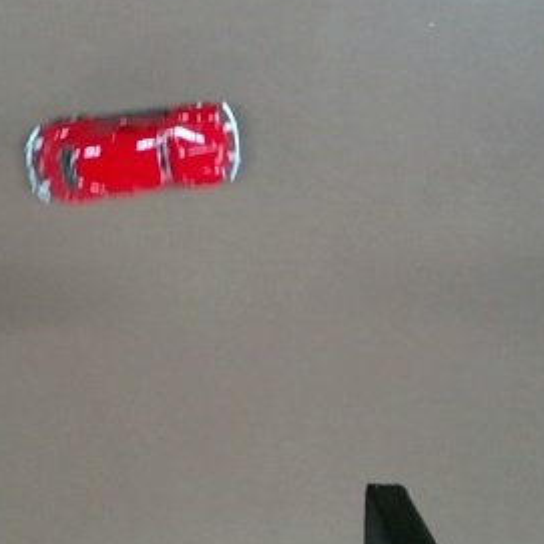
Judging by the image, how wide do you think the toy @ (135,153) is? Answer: Approximately 4.4 centimetres.
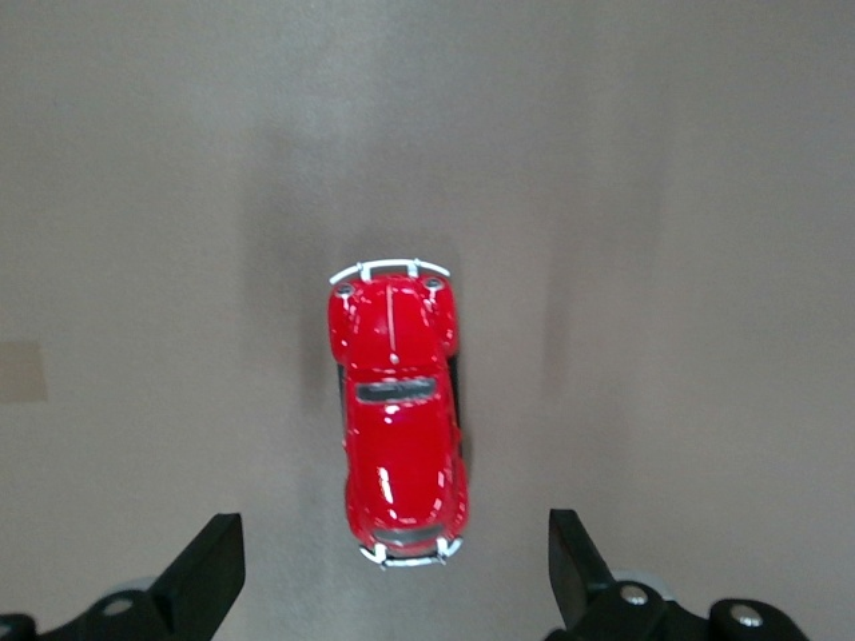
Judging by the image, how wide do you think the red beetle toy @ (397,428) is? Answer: Approximately 3.8 centimetres.
